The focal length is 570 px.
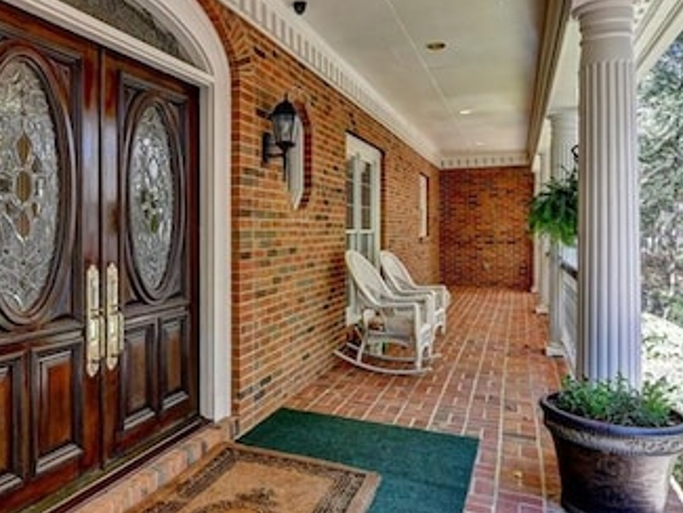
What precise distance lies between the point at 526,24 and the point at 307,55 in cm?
167

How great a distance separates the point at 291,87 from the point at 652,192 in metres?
7.86

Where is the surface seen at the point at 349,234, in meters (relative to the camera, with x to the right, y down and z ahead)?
(0.04, -0.26, 6.49)

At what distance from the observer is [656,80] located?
32.5ft

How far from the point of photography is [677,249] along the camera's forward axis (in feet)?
35.8

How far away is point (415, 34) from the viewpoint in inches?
189

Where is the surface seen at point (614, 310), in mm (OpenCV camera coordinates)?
(1343, 263, 3278)

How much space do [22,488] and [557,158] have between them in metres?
6.11

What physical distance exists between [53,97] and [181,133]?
1027 mm

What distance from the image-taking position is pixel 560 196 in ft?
17.9

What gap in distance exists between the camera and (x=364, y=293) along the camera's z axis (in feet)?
17.3

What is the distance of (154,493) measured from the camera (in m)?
2.66

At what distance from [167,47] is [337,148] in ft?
8.57

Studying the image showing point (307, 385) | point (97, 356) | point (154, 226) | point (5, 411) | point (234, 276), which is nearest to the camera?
point (5, 411)

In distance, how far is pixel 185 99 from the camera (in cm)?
317

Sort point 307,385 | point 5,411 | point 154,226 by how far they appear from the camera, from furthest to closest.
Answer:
point 307,385 → point 154,226 → point 5,411

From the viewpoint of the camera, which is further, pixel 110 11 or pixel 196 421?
pixel 196 421

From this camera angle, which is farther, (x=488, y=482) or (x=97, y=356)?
(x=488, y=482)

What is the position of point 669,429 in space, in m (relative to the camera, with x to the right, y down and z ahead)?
(1.32, 0.71, 2.74)

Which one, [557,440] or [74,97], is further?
[557,440]

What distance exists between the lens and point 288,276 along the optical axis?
167 inches

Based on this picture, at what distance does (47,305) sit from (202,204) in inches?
50.7

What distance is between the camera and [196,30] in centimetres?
304
